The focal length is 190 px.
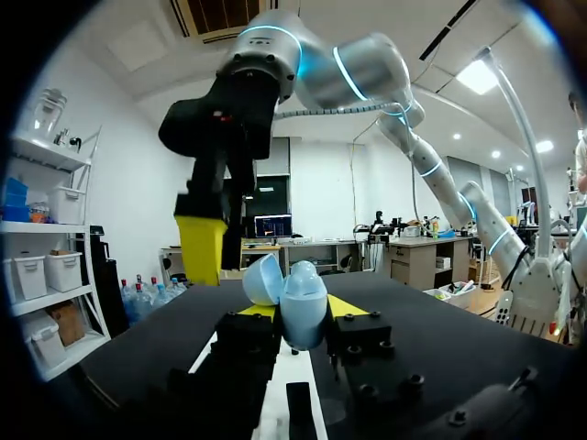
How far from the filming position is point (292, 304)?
84 mm

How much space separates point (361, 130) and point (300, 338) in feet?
10.53

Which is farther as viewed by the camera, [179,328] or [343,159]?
[343,159]

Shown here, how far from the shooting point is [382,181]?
2993mm

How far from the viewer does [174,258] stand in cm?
254.0

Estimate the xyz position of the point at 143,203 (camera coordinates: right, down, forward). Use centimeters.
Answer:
(-199.6, -26.0, 180.8)

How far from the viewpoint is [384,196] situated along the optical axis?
2987 mm

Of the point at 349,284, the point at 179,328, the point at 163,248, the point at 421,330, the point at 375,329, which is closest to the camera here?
the point at 375,329

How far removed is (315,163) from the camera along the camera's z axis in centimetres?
309.0

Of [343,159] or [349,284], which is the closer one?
[349,284]

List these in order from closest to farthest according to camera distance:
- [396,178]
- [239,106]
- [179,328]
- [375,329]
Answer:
[375,329]
[239,106]
[179,328]
[396,178]

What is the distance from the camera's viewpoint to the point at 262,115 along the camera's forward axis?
13.9 cm

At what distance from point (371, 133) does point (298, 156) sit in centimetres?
128.9

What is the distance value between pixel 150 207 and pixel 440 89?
13.039 feet

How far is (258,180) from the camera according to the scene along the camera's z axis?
3094 mm

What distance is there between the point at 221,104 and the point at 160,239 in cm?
281.0

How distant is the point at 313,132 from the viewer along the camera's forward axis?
285.8cm

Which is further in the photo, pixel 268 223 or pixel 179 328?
pixel 268 223

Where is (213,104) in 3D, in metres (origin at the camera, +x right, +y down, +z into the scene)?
(-0.077, -0.103, 0.131)

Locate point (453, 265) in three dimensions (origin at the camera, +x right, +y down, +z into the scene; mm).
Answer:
(1626, 449, 1577)

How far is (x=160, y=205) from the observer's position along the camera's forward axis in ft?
7.23

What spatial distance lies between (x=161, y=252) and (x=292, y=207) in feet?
6.92

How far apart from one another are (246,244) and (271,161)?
140.9cm
